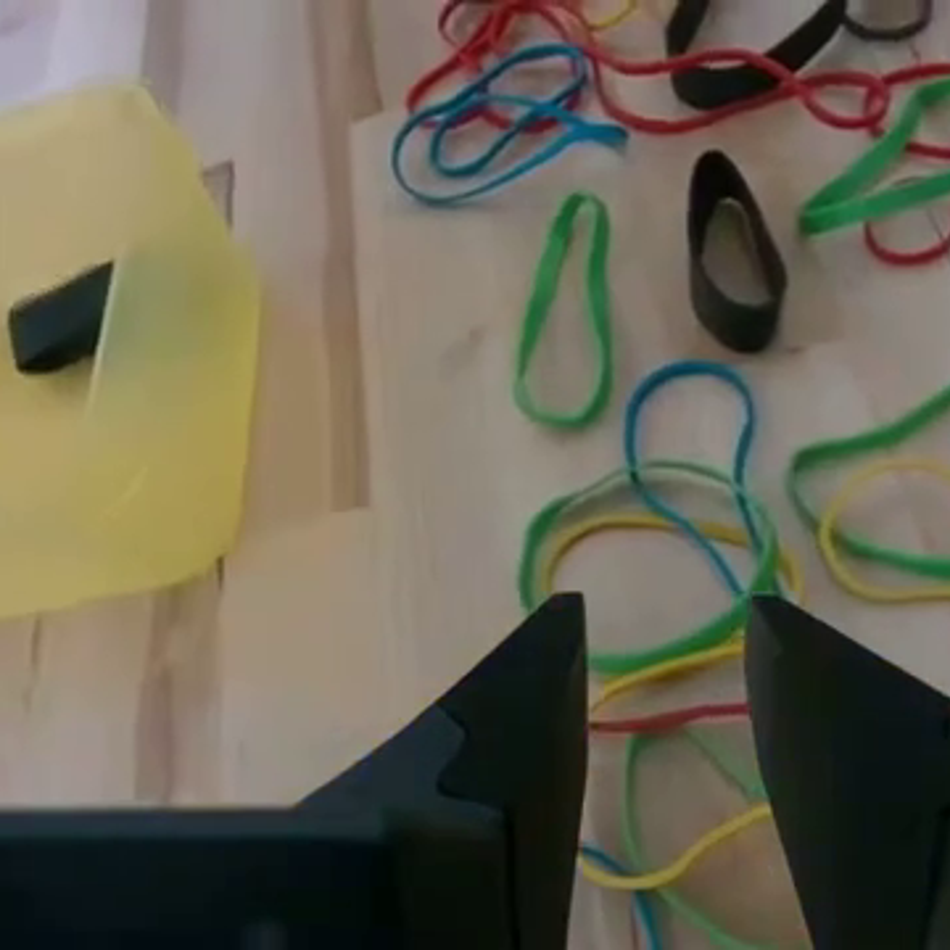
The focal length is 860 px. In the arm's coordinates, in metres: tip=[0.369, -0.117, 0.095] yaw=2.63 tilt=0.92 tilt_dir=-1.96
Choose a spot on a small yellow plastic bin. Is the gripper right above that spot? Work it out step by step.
Small yellow plastic bin: pixel (104, 465)
Spot straight below the gripper: (706, 780)
Gap right in the image: about -0.121 m
Gap up in the image: about 0.057 m
Image right, in the arm's axes = (cos(yaw), sin(yaw)) = (cos(2.63), sin(2.63)) = (-0.872, 0.490)
Image up, in the arm's axes = (-sin(yaw), cos(yaw)) = (-0.490, -0.872)
Move = gap right * image right + gap up * image up = -0.121 * (-0.872, 0.490) + 0.057 * (-0.490, -0.872) = (0.078, -0.109) m
New position = tip + move = (0.369, -0.117) + (0.078, -0.109) = (0.447, -0.226) m
Distance to move = sqrt(0.078^2 + (-0.109)^2) = 0.134 m
Lined up (within 0.02 m)? 0.134 >= 0.02, so no
